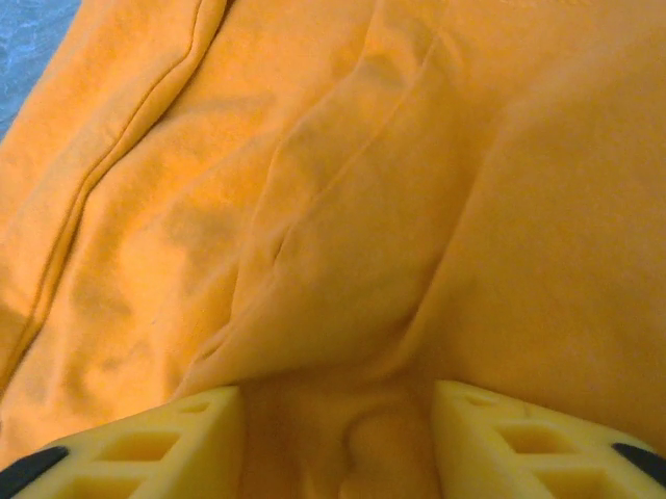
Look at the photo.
Query: By how much does the camera's distance to point 135,22 exceed its distance to point 431,410, in cm? Number only.
Result: 6.3
Query: I want to know how far point 431,410 is from point 488,161. Give it in cm. Number only.
Result: 5.9
Query: Which has more distance from the camera: point 216,70 or point 452,379?
Result: point 216,70
Query: Please tell me the depth of point 415,395 as seen from the camera. Give it in cm. Number only.
Result: 9.4
Query: Compute the depth of point 458,438 in camera coordinates. Give it in cm. Number only.
Result: 7.6
Query: Estimate the camera's range to point 488,161. Give it in cm. Number only.
Result: 9.6
